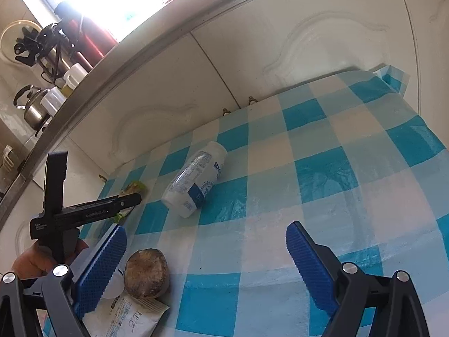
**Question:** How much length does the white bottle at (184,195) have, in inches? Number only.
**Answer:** 3.7

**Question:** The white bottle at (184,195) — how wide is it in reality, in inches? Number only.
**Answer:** 1.5

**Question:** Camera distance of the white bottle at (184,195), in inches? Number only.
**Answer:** 8.8

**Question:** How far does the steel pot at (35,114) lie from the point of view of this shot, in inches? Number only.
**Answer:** 27.4

